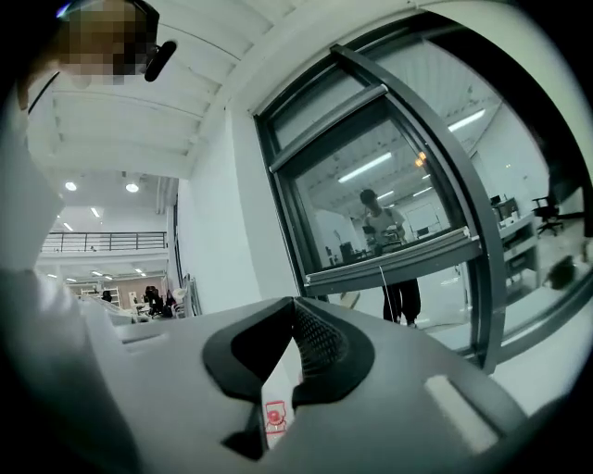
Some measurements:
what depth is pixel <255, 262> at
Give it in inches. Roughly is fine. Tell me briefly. Close to 23in.
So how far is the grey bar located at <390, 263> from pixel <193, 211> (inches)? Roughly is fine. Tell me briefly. Around 66in.
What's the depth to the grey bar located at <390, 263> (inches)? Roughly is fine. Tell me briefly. Estimated at 18in.
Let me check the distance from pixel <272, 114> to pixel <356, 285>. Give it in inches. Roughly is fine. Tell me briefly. About 56in apart.
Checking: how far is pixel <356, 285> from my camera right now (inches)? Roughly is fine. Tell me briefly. Depth: 22in.
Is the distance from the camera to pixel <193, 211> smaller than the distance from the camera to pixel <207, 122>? no
